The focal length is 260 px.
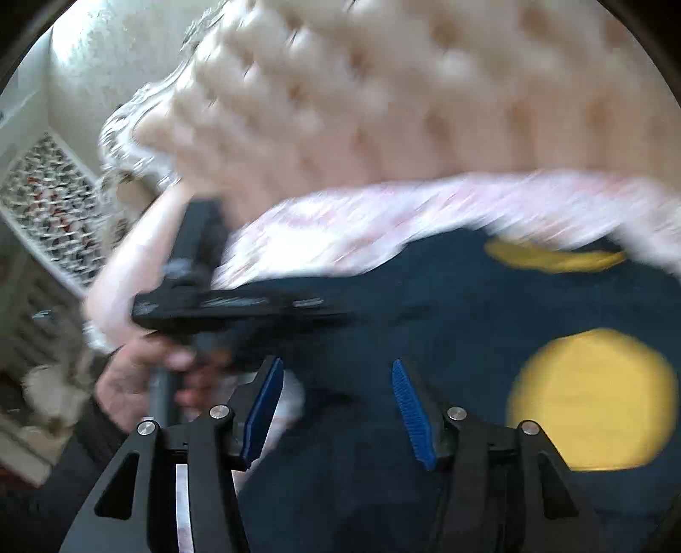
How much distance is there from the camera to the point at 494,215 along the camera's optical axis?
0.228m

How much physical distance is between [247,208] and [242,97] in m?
0.289

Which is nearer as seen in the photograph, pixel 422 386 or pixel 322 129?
pixel 422 386

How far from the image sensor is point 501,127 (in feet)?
0.796

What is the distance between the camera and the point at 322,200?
0.427m

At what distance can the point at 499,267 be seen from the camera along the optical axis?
6.82 inches

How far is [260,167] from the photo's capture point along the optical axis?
18.28 inches

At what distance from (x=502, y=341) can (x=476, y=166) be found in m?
0.286

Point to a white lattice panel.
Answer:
(47, 200)

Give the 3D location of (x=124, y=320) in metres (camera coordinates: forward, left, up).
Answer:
(0.503, 0.543, -0.071)

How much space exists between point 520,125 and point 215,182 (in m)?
0.622

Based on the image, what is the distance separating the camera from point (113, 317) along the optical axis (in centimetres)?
48.5

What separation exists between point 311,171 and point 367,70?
21.6 cm

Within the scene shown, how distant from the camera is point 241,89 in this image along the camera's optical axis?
0.325 meters

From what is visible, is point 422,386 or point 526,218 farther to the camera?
point 526,218

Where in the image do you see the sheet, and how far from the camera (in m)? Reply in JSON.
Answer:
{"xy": [383, 209], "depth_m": 0.326}

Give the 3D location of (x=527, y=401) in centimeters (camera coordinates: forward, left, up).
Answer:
(11.0, -10.7, -6.1)

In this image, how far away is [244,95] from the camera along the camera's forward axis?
0.334 meters

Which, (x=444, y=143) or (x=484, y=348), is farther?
(x=444, y=143)
